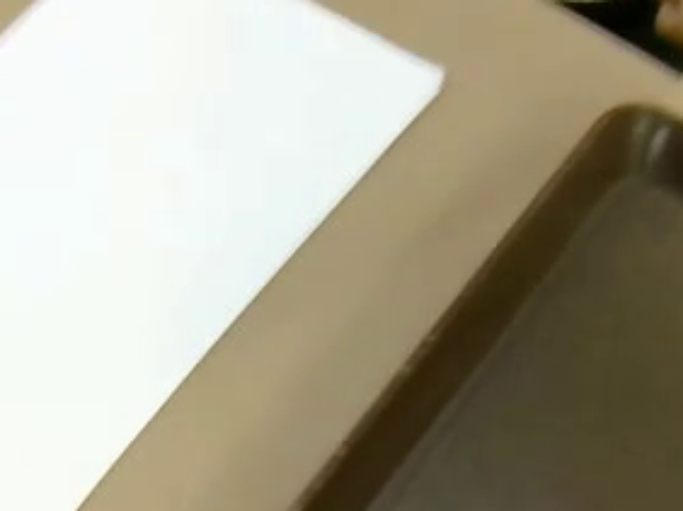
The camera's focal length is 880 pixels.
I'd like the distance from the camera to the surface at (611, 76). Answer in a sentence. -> The picture puts the surface at (611, 76) at a depth of 41.5 cm.
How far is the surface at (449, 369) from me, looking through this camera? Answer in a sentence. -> Along the camera's viewing axis, the surface at (449, 369) is 33.6 cm out.
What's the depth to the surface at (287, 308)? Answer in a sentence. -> The picture puts the surface at (287, 308) at a depth of 36.7 cm.
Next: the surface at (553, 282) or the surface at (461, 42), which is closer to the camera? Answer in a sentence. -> Of the surface at (553, 282) and the surface at (461, 42), the shallower in depth is the surface at (553, 282).
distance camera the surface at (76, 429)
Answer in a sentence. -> From the lens, the surface at (76, 429) is about 34.9 cm away.
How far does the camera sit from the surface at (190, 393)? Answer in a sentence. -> The picture puts the surface at (190, 393) at a depth of 35.3 cm.
